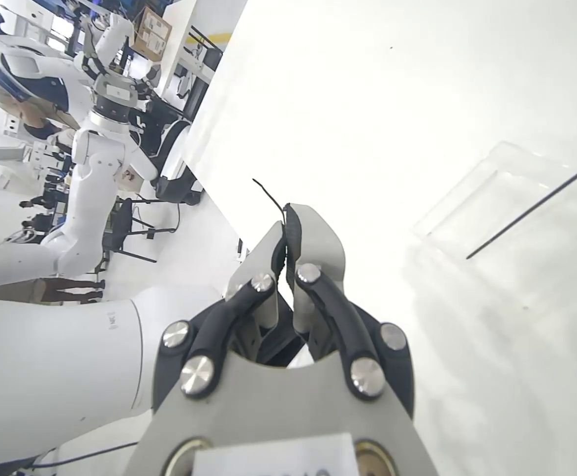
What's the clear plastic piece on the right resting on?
the white tabletop
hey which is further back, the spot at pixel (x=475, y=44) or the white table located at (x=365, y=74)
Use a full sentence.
Of the spot at pixel (x=475, y=44) and the white table located at (x=365, y=74), the more remote from the camera is the white table located at (x=365, y=74).
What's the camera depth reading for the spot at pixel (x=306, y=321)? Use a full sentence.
The spot at pixel (x=306, y=321) appears at a camera distance of 9.3 centimeters.
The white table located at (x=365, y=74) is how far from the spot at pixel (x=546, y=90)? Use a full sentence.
As the crow flies, the spot at pixel (x=546, y=90) to the white table located at (x=365, y=74) is 18.9 centimeters.
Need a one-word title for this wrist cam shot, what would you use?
Gripper
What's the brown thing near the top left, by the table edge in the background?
It's a cardboard box.
